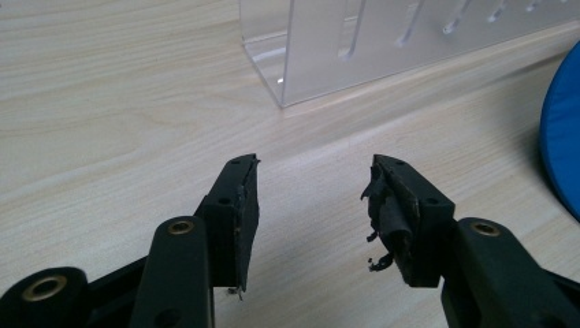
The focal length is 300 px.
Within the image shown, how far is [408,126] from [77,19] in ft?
0.75

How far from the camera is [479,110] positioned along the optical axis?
0.620ft

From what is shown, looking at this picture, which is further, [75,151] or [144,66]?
[144,66]

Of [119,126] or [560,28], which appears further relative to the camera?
[560,28]

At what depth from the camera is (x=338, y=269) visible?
12.8 centimetres

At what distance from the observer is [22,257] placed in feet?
0.39

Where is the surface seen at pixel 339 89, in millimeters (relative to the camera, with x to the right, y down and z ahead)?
(31, -46, 184)

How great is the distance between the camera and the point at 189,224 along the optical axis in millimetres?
70

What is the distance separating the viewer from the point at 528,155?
0.17 m

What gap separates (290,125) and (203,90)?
57mm

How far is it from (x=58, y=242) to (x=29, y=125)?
7.2 centimetres

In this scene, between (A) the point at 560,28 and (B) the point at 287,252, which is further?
(A) the point at 560,28

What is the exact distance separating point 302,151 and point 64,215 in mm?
114

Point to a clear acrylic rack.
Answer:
[382, 41]

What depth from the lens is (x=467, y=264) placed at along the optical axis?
63 millimetres

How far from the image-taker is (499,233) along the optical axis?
68mm

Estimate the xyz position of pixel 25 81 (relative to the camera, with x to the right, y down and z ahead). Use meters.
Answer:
(-0.151, -0.047, 0.168)

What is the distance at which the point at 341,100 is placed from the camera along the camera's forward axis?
18.2 cm
